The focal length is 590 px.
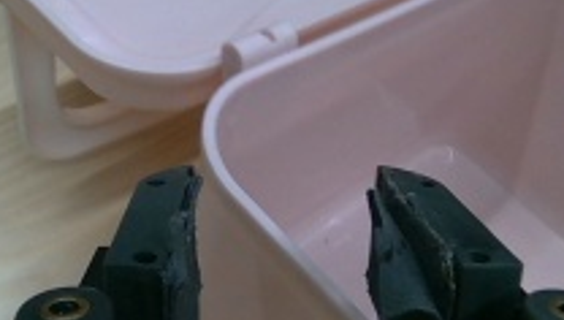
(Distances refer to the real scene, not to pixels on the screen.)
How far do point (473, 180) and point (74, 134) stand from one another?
0.685ft

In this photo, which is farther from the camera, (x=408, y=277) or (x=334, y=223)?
(x=334, y=223)

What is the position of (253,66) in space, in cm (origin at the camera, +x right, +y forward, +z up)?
(-0.8, 15.6, 2.4)

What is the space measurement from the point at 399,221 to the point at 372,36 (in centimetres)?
9.7

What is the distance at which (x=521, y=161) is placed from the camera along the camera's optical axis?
313 millimetres

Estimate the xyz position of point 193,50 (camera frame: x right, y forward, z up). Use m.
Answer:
(-0.029, 0.194, 0.036)

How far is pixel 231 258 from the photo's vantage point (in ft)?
0.455

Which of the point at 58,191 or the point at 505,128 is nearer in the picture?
the point at 58,191

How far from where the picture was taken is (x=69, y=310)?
0.223 feet

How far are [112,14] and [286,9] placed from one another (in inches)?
2.39

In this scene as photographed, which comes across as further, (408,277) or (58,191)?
(58,191)

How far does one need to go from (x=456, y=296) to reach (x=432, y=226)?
13 millimetres

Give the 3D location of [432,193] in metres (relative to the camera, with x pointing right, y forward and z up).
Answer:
(0.024, 0.096, -0.006)

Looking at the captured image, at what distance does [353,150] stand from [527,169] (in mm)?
121

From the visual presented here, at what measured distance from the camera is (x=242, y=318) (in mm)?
149

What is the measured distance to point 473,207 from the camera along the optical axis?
313 mm

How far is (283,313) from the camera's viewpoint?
0.437 feet

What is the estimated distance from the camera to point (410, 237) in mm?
93

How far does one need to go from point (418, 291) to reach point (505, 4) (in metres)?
0.189

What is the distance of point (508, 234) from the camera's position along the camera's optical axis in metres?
0.308

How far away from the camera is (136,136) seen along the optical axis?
0.285 meters

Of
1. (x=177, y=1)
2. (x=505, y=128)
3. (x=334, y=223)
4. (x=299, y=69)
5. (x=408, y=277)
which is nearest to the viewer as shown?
(x=408, y=277)

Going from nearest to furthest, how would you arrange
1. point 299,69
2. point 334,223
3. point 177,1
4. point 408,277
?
point 408,277 → point 299,69 → point 177,1 → point 334,223
